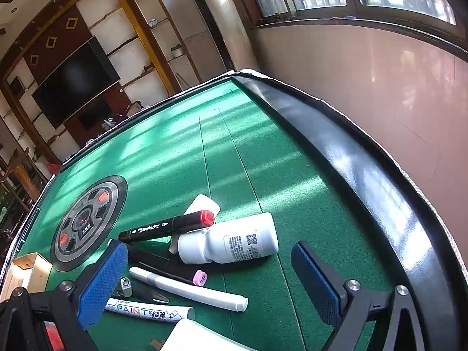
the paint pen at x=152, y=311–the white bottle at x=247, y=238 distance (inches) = 4.1
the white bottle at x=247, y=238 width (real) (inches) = 1.3
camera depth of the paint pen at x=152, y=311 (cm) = 14.0
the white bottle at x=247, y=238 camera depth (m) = 0.140
